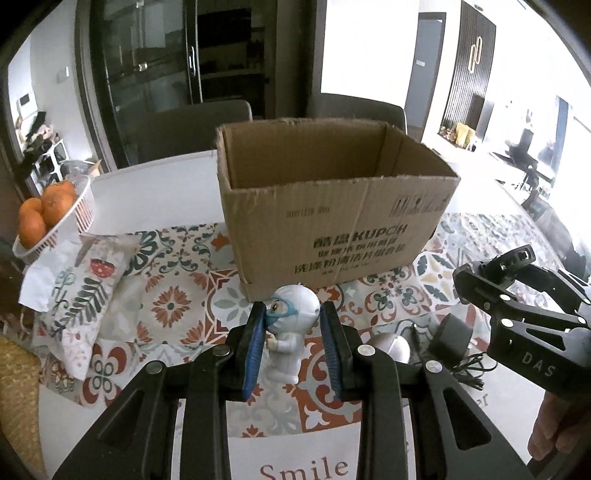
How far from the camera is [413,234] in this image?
229 millimetres

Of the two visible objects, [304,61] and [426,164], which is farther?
[304,61]

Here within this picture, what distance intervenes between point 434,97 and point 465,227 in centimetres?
275.5

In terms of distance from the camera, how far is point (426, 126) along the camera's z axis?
2233 mm

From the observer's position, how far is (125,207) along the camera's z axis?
372 millimetres

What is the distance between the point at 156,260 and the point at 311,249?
9.17 inches

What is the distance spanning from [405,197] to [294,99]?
1.492 m

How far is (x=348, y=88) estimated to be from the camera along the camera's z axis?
1.090 m

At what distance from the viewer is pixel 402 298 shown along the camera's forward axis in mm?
260

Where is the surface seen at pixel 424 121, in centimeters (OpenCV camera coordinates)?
(173.6, -170.7, 226.7)

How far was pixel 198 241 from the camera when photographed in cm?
31.4

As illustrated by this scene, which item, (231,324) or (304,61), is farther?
(304,61)

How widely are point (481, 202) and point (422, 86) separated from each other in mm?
3253

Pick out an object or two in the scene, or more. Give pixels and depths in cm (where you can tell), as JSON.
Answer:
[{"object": "floral pouch", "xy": [85, 284]}, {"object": "open cardboard box", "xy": [332, 229], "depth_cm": 18.6}]

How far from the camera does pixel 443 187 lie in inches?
7.08

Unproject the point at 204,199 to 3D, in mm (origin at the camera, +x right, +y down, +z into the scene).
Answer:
(-159, -94, 382)

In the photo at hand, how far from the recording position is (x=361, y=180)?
0.153 meters

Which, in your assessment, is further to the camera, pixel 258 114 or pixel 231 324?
pixel 258 114
